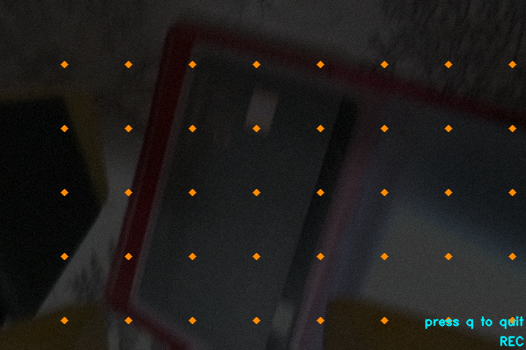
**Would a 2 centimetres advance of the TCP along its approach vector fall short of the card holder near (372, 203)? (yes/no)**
yes

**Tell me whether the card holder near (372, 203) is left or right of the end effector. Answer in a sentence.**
To line up with the card holder near (372, 203), the gripper must shift right.

